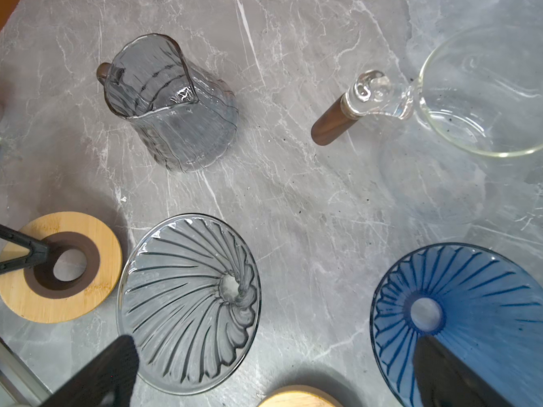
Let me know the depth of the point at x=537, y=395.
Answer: 13.9 centimetres
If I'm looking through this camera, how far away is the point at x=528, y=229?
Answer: 21.5 centimetres
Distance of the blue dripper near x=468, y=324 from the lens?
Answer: 18.6 centimetres
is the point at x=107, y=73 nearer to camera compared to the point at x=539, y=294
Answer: no
